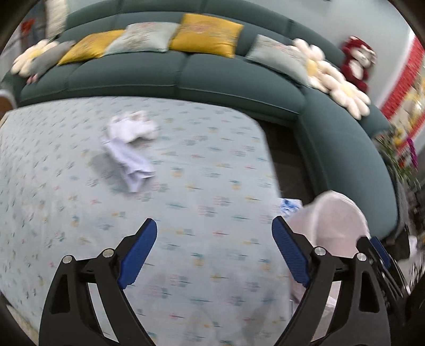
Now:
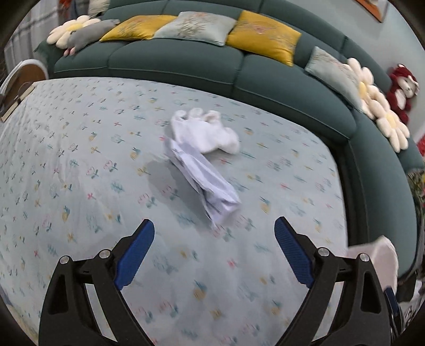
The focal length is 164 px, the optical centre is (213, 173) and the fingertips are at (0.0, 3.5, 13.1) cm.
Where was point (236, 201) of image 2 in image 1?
[148, 171]
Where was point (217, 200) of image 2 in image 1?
[132, 172]
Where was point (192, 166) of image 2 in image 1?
[114, 152]
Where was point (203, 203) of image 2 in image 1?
[124, 176]
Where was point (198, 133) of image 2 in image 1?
[124, 129]
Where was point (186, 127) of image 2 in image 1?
[117, 127]
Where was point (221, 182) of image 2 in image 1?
[137, 159]
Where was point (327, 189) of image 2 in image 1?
[249, 154]
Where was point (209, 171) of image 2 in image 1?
[127, 153]
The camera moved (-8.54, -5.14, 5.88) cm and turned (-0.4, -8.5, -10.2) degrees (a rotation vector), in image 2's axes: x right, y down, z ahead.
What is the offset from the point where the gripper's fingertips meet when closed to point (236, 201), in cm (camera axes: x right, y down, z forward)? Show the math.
Same point in image 1: (148, 171)
Lens distortion: too large to triangulate
Estimated depth ≈ 19.0 cm
Right of the camera = (x - centre x) · depth / focal length = (236 - 213) · 19.0 / 164 = 2.7 cm
Down from the camera = (y - centre y) · depth / focal length = (201 - 173) · 19.0 / 164 = 3.2 cm
Offset = (right, down, depth) - fingertips = (2.7, 3.2, 19.0) - (0.0, 3.5, 13.1) = (2.7, -0.3, 5.9) cm
Is that point where the fingertips would close? no
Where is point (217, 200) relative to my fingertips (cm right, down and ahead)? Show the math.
Same point in image 1: (132, 172)
Lens distortion: too large to triangulate
Estimated depth ≈ 17.9 cm
Right of the camera ≈ 0.5 cm
Down from the camera ≈ 3.1 cm
Offset = (right, down, depth) - fingertips = (0.5, 3.1, 17.9) - (0.0, 3.5, 13.1) = (0.5, -0.4, 4.8) cm
Is that point where the fingertips would close? no
